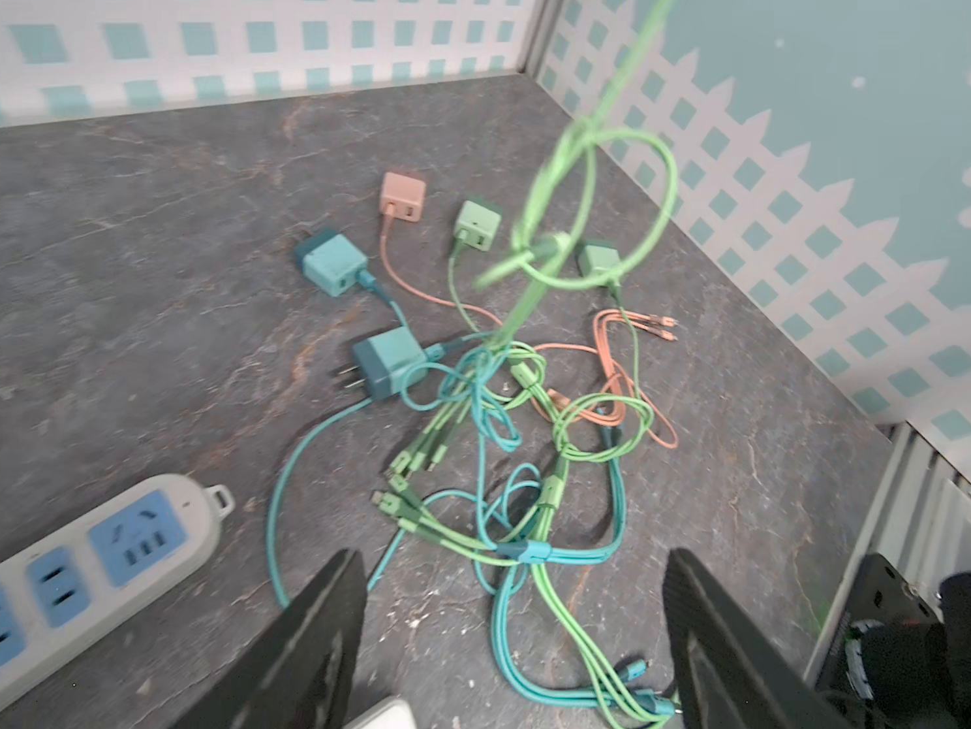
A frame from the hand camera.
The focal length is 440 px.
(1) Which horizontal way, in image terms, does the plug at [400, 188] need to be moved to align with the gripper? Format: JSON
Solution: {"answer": "right"}
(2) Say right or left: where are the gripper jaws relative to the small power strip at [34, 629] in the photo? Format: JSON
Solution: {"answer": "right"}
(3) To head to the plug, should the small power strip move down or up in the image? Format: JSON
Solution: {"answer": "up"}
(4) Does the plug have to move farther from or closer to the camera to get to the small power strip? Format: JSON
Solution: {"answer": "closer"}
